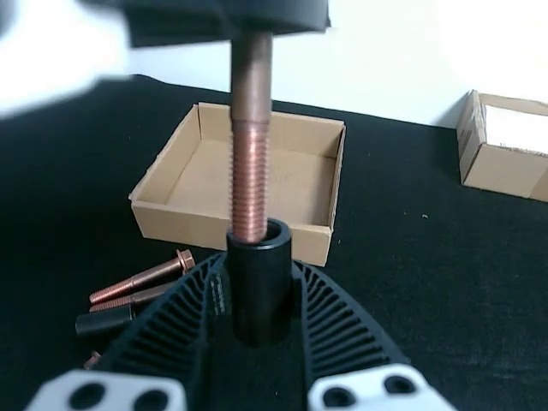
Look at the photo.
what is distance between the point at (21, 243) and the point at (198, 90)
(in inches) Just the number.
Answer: 11.5
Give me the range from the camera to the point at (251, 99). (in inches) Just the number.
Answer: 4.1
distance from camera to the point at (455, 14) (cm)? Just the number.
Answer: 38.4
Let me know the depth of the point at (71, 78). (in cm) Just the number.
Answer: 51.9
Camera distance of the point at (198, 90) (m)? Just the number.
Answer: 0.514
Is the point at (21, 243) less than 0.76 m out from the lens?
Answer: Yep
